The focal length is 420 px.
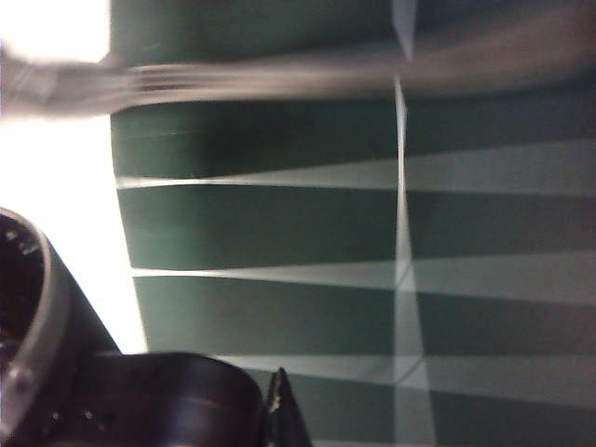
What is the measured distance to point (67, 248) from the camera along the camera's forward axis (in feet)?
1.22

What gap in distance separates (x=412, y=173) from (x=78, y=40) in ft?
0.91

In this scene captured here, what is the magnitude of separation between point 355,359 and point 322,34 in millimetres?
247

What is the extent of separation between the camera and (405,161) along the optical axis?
308mm

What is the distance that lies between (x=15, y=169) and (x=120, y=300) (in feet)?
0.44

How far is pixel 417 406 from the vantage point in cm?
33.4

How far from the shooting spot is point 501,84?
29.0 centimetres

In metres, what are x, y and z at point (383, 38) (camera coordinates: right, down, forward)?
(0.056, -0.129, 0.300)

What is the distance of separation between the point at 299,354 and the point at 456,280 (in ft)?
0.45

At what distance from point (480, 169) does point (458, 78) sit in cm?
6.5

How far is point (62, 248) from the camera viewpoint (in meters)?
0.37

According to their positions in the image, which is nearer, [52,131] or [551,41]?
[551,41]

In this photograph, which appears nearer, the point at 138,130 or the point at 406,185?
the point at 406,185

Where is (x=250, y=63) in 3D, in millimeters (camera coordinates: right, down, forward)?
(-39, -117, 315)

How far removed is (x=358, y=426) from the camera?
0.34m

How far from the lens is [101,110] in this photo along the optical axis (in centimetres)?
28.1

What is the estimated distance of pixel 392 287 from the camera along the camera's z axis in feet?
1.06

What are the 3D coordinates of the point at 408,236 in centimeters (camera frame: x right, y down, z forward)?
(7.8, 1.0, 31.6)

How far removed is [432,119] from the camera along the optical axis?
0.987 feet

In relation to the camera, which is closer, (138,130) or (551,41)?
(551,41)

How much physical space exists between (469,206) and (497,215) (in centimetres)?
2.0
